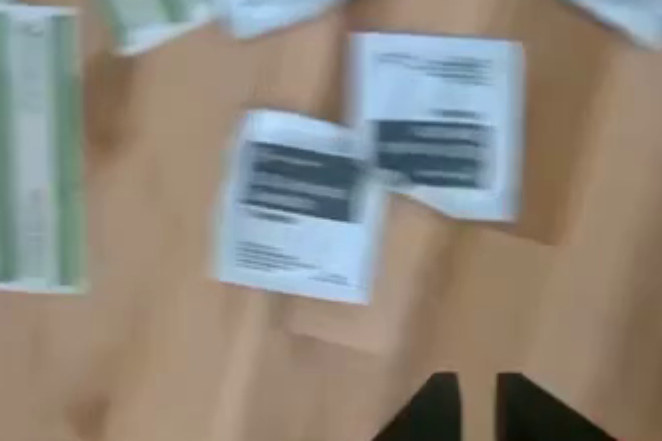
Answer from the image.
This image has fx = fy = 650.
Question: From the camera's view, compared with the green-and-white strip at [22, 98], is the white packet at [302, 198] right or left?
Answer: right

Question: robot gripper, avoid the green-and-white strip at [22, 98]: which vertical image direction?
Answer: down

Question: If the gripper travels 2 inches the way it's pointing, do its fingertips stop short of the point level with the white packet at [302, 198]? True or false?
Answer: true

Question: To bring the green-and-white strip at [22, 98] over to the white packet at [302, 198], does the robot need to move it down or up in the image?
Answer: down

